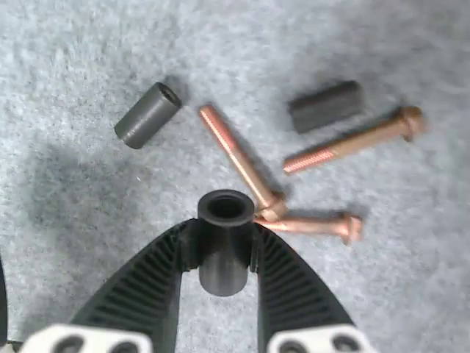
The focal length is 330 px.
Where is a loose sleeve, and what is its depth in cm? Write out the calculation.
Location: (147, 115)
Edge pixels: (122, 141), (172, 91)
Apparent span = √((172 − 122)² + (141 − 91)²) = 71 px
True span ≈ 3.7 cm
Distance from the camera = focal length × true span ÷ apparent span = 330 × 3.7 ÷ 71 = 17.2 cm
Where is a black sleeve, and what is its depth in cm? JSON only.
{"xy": [224, 257], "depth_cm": 11.7}
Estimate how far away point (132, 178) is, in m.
0.199
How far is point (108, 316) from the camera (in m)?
0.081
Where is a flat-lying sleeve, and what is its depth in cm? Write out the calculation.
Location: (324, 107)
Edge pixels: (291, 118), (362, 93)
Apparent span = √((362 − 291)² + (118 − 93)²) = 75 px
True span ≈ 3.6 cm
Distance from the camera = focal length × true span ÷ apparent span = 330 × 3.6 ÷ 75 = 15.8 cm
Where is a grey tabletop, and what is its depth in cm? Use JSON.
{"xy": [67, 51], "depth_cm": 17.3}
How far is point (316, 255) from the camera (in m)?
0.216
